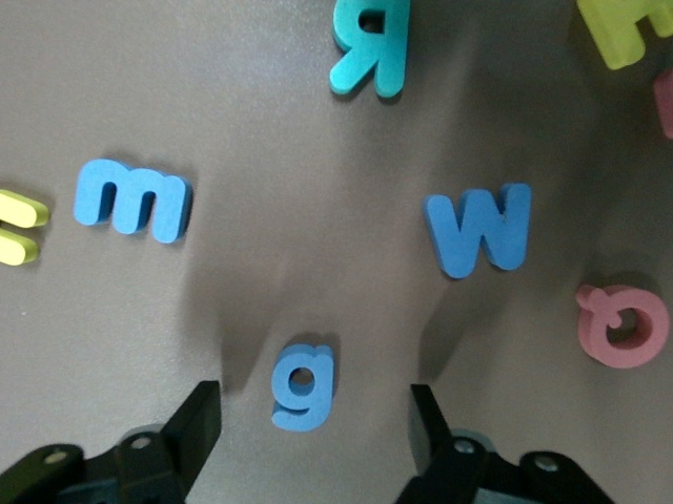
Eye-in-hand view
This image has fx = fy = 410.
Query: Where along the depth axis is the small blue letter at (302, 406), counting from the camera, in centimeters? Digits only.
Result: 15.7
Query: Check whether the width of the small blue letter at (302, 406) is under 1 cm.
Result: Nope
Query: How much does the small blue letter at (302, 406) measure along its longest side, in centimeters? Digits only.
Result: 3.4
